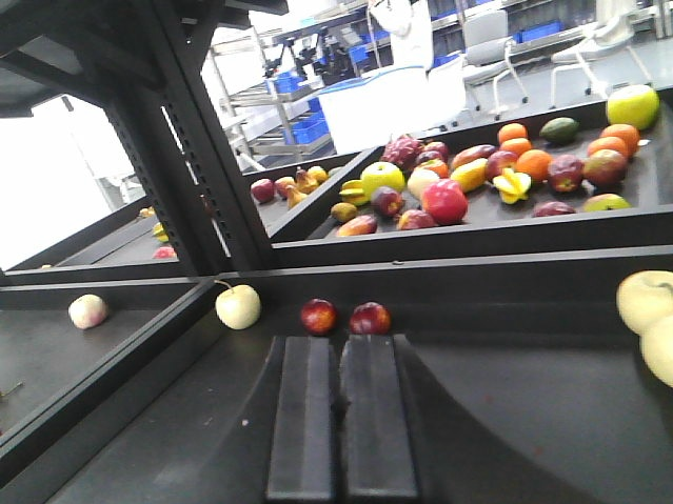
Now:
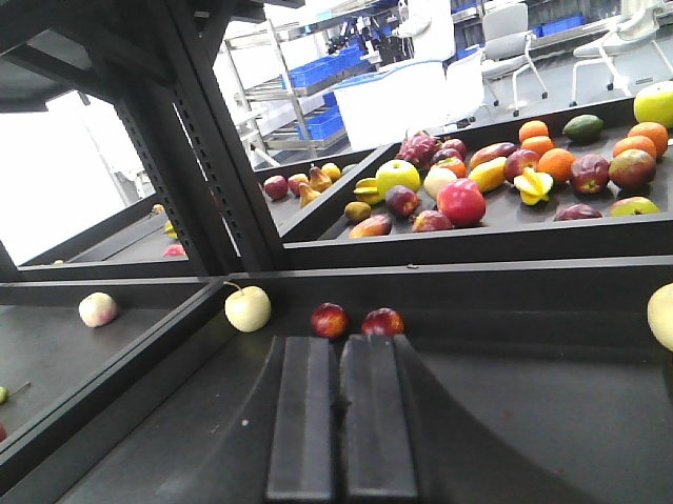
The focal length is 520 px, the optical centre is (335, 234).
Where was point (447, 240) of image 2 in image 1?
[430, 237]
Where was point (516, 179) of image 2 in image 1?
[496, 179]
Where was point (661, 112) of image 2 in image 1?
[633, 113]
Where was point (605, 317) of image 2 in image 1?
[579, 306]
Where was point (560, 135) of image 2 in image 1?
[538, 137]
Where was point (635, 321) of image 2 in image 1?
[607, 309]
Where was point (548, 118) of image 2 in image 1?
[525, 121]
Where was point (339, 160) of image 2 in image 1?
[325, 163]
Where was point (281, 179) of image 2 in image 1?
[268, 182]
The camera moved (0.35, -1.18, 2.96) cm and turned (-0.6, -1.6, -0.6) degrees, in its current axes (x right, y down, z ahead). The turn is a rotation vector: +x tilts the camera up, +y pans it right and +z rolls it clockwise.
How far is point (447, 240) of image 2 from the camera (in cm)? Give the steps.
Match in image 1: (430, 237)
Lens distortion: small
Without the rotation = (430, 237) rotated by (0.6, 1.6, 0.6) degrees = (445, 233)
Parallax in y = 233 - 240 = -7 px, too small to triangulate
Estimated depth ~ 88.8 cm
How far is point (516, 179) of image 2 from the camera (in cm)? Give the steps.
Match in image 1: (496, 179)
Lens distortion: small
Without the rotation = (496, 179) rotated by (0.6, 1.6, 0.6) degrees = (513, 175)
Parallax in y = 175 - 179 = -4 px, too small to triangulate
Estimated depth ~ 107.5 cm
